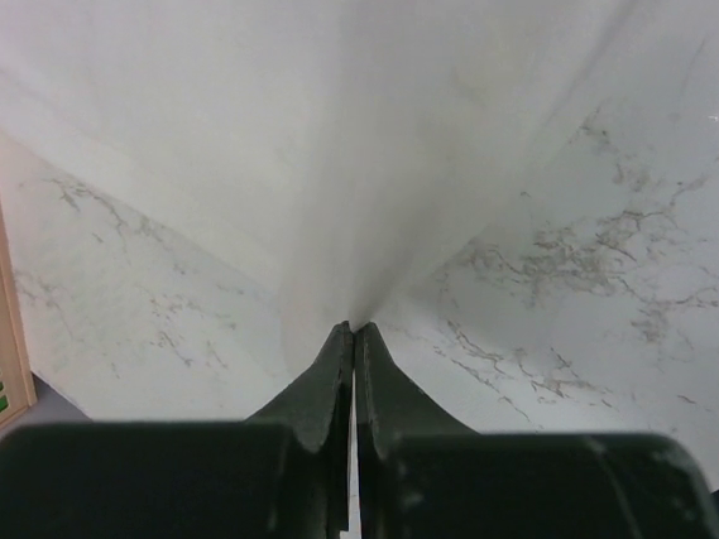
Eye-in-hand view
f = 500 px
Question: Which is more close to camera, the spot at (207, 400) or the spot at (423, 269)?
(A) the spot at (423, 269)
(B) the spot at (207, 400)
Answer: (A) the spot at (423, 269)

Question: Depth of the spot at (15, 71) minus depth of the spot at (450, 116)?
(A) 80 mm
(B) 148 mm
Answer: (A) 80 mm

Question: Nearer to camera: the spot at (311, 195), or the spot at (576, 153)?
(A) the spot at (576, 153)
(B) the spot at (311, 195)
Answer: (A) the spot at (576, 153)

